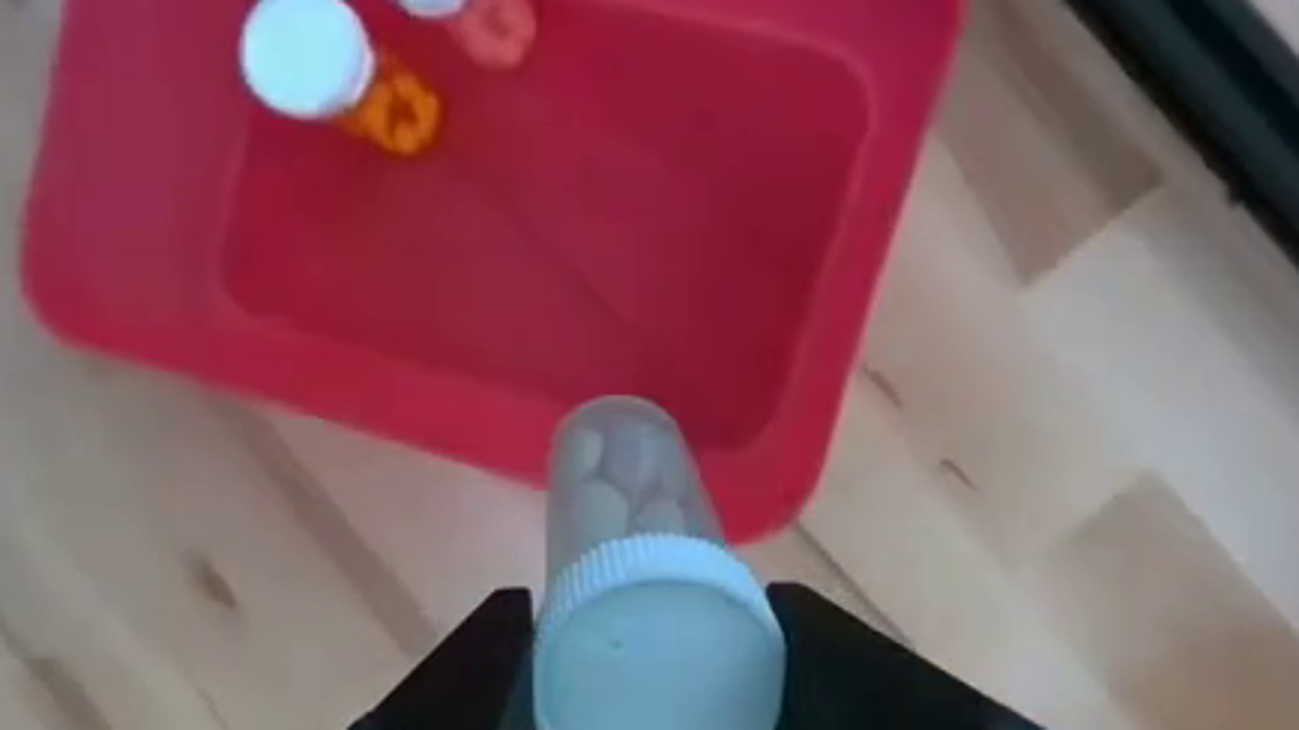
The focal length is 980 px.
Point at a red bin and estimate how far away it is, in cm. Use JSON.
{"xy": [525, 213], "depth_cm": 26.3}
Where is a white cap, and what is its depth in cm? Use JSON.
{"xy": [648, 653], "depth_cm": 9.5}
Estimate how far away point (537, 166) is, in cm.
26.1
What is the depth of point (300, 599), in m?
0.29
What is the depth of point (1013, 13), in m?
0.23
